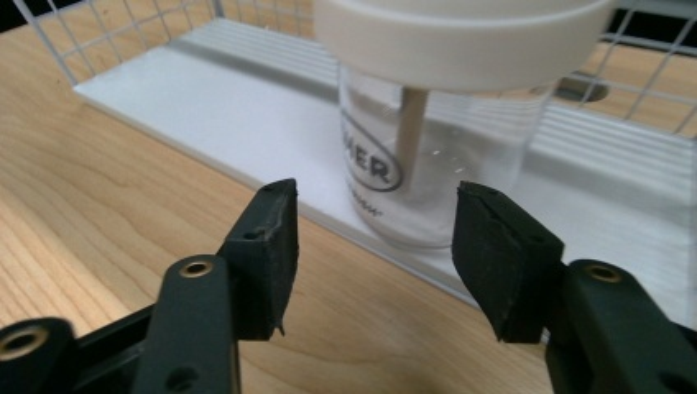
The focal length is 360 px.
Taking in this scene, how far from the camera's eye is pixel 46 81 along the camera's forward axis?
31.5 centimetres

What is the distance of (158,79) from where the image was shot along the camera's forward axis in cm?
27.7

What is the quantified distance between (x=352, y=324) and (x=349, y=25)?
118mm

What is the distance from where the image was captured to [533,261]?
73 millimetres

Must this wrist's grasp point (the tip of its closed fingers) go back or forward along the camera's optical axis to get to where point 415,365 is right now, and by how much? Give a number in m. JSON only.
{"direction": "forward", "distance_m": 0.029}

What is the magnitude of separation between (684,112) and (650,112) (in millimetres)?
20

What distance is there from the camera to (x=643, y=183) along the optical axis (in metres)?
0.180

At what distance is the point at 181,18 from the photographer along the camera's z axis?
1.306 feet

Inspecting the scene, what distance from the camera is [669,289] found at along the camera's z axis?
0.463 ft

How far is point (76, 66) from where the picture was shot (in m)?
0.332

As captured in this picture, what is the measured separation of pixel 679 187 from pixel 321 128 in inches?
7.54

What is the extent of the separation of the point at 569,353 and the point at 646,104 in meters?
0.257

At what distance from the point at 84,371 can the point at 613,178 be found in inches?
8.80

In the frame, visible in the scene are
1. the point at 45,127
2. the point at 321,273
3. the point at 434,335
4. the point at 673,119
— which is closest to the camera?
the point at 434,335

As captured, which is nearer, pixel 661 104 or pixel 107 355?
pixel 107 355

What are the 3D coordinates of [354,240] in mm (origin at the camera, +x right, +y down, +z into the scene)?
(3, 22, 178)

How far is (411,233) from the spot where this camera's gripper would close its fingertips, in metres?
0.043

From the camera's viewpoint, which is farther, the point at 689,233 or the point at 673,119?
the point at 673,119

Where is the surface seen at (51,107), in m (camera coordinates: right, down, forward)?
(-0.239, -0.072, 0.286)

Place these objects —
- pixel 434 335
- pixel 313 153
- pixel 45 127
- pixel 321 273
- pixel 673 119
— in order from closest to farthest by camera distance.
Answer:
1. pixel 434 335
2. pixel 321 273
3. pixel 313 153
4. pixel 673 119
5. pixel 45 127

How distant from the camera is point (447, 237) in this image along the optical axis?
0.151 meters

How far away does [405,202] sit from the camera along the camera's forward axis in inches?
5.38

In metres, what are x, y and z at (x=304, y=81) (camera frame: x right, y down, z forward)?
(-0.032, -0.085, 0.262)

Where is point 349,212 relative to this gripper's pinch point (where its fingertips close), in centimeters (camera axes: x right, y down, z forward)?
(-0.8, 0.1, 6.3)

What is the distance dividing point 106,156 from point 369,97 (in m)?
0.215

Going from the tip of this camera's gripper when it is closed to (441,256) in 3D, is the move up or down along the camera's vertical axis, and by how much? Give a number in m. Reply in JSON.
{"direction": "down", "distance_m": 0.020}
